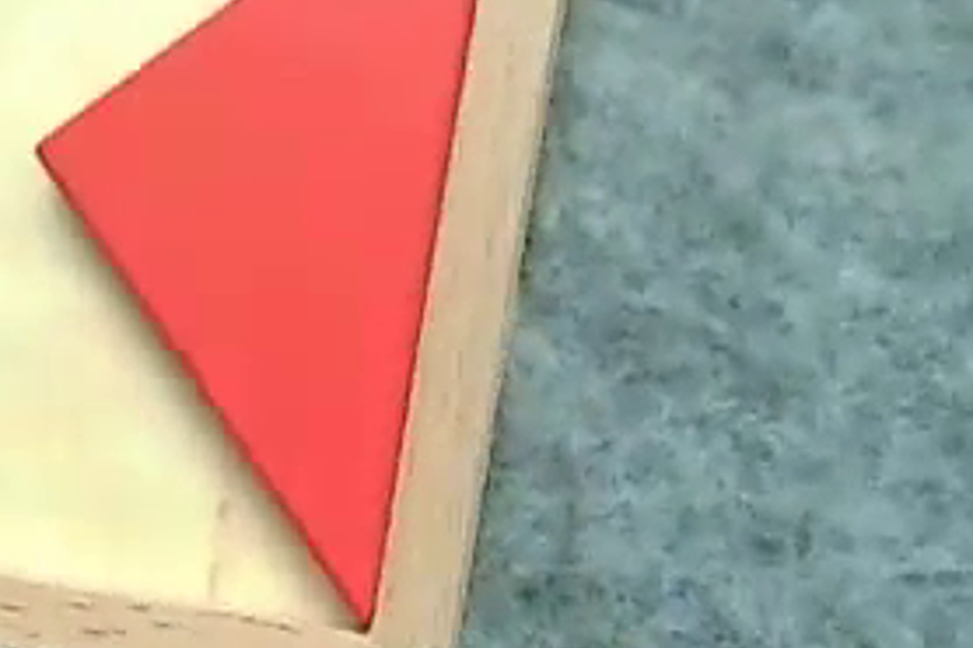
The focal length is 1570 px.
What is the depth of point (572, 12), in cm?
19.3
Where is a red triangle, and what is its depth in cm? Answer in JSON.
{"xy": [257, 176], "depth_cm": 18.5}
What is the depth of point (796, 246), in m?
0.189
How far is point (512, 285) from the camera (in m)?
0.188
